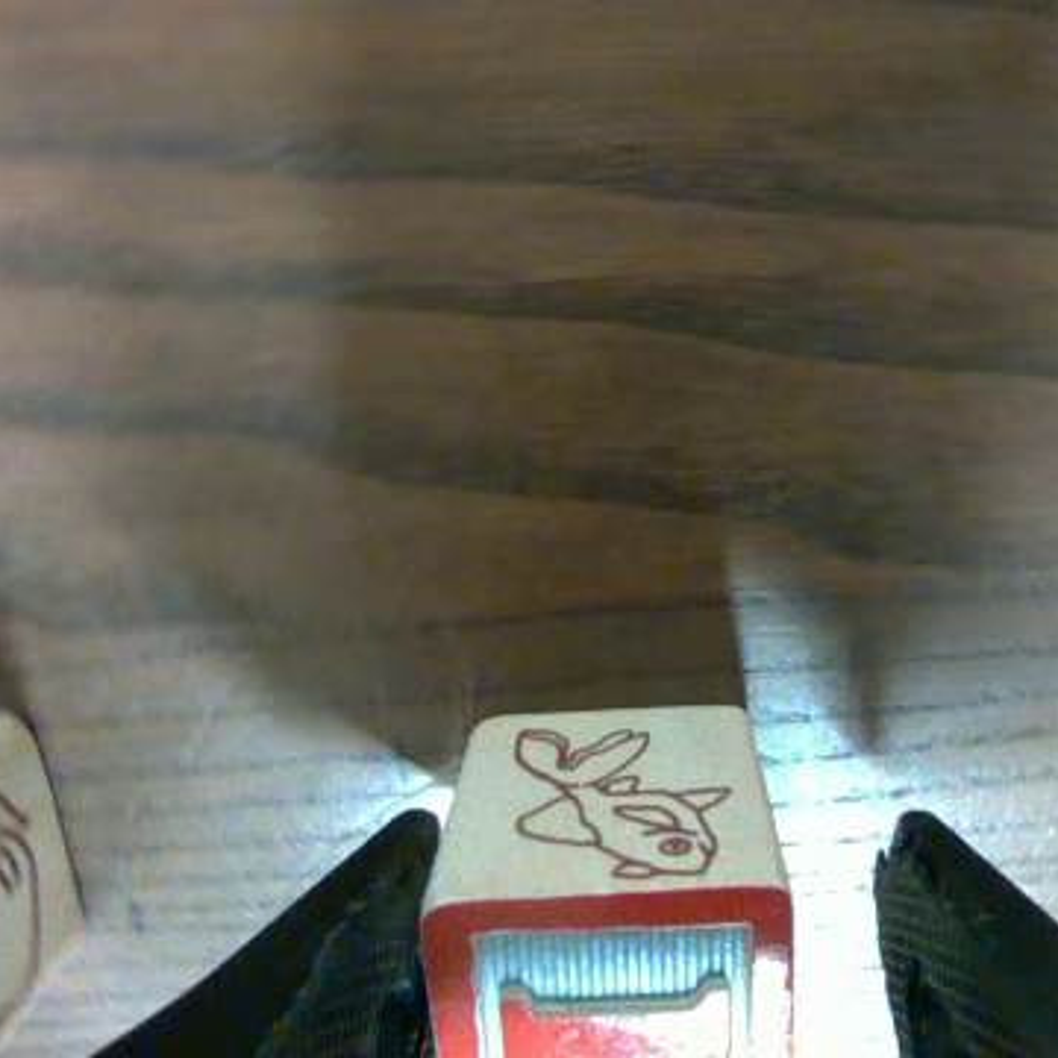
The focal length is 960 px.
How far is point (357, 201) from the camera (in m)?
0.088
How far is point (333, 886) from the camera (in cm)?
7.7
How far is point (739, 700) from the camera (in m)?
0.105
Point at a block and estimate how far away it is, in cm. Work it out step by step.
Pixel: (606, 909)
Endpoints: (430, 881), (786, 881)
Span in pixels = 786 - 430 = 356 px
Real span ~ 2.9 cm
Distance from the camera = focal length * real span / span in pixels = 960 * 2.9 / 356 = 7.8 cm
